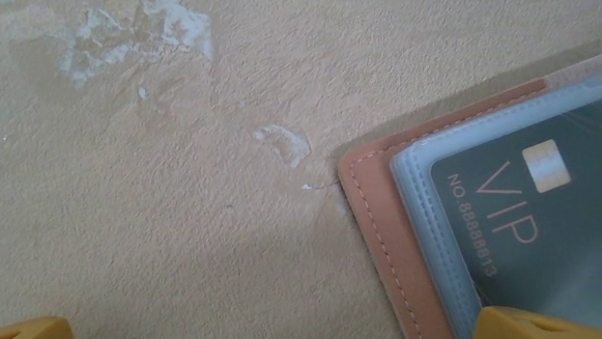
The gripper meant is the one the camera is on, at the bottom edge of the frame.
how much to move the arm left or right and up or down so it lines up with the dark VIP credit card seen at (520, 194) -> Move 2.4 inches to the right and 1.1 inches up.
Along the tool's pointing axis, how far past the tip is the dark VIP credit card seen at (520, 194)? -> About 0.6 inches, forward only.
